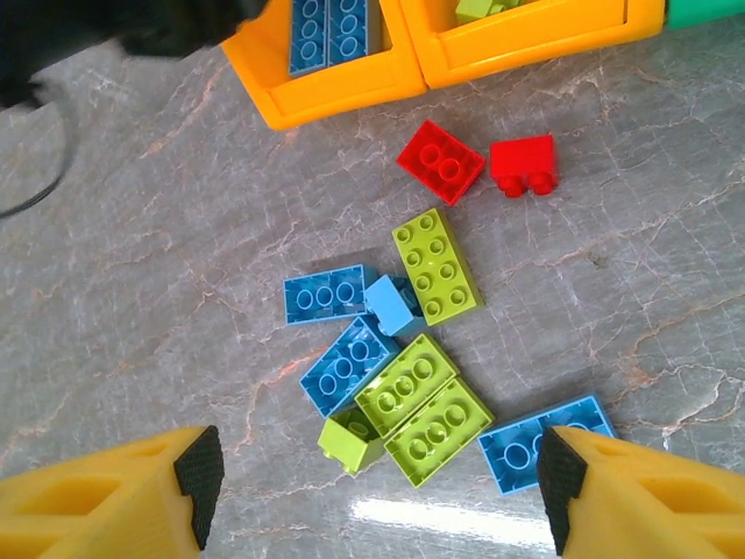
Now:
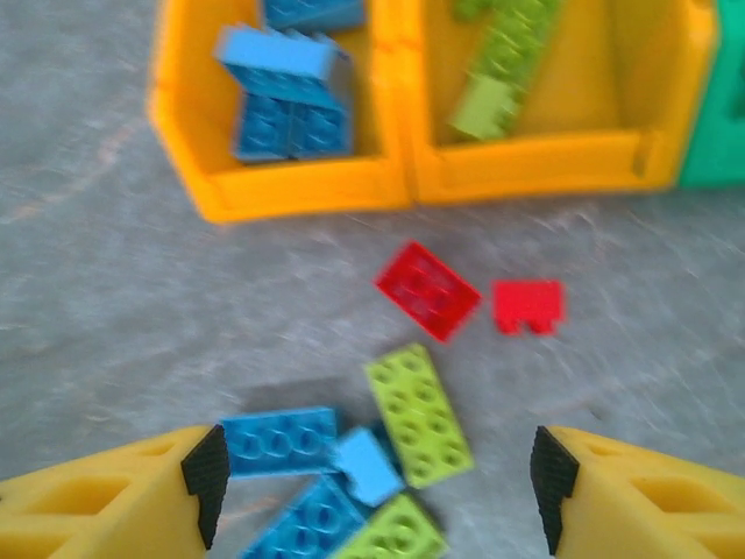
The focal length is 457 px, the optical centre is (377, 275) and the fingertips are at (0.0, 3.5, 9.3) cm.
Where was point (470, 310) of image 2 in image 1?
[476, 175]
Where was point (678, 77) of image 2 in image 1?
out of view
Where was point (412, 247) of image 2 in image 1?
[427, 126]
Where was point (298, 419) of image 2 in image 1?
[339, 276]
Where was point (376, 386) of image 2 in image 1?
[398, 245]
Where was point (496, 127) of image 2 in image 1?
[497, 6]
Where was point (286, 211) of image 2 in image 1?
[326, 110]
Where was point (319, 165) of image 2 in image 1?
[344, 64]
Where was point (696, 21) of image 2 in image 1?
out of view
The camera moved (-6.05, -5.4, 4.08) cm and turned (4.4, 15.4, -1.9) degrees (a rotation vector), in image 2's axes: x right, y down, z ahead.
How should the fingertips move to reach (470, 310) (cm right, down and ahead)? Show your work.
In image 1: (476, 175)
Lens distortion: small
Corrected for the turn = (476, 175) rotated by (-4.4, -15.4, 1.9) degrees = (354, 214)
Parallax in x = 354 - 470 = -116 px
Pixels from centre = 354 - 377 = -23 px
Depth = (focal length * move right - pixels from centre * move ahead) / parallax = (457 * (-6.05) - (-23) * 4.08) / (-116) = (-2764.85 - (-93.84)) / (-116) = -2671.01 / (-116) = 23.0 cm
Right of the camera = (x - centre x) * depth / focal length = (470 - 377) * 23.0 / 457 = 4.7 cm
Down from the camera = (y - centre y) * depth / focal length = (310 - 275) * 23.0 / 457 = 1.8 cm
Offset = (right, down, depth) - fingertips = (4.7, 1.8, 23.0) - (0.0, 3.5, 9.3) = (4.7, -1.7, 13.7) cm
Between the fingers? no
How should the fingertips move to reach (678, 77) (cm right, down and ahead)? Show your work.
In image 1: out of view, so can't triangulate
Depth by eye ≈ 18.0 cm
Right of the camera ≈ 12.0 cm
Down from the camera ≈ -7.9 cm
Offset = (right, down, depth) - fingertips = (12.0, -7.9, 18.0) - (0.0, 3.5, 9.3) = (12.0, -11.4, 8.7) cm
Between the fingers? no
